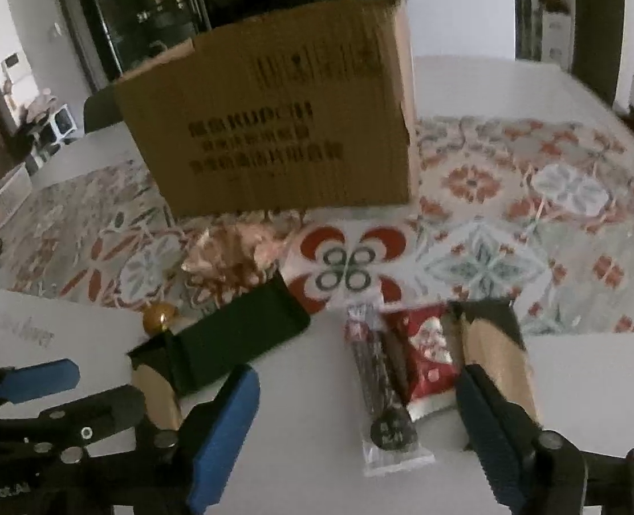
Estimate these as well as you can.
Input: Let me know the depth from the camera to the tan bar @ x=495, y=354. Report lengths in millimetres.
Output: 151 millimetres
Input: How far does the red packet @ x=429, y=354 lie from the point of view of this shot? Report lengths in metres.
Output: 0.156 metres
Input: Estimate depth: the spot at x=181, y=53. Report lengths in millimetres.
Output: 309 millimetres
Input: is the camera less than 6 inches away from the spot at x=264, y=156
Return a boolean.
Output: false
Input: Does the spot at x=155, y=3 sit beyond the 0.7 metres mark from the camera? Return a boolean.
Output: true
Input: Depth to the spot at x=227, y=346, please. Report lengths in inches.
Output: 7.9 inches
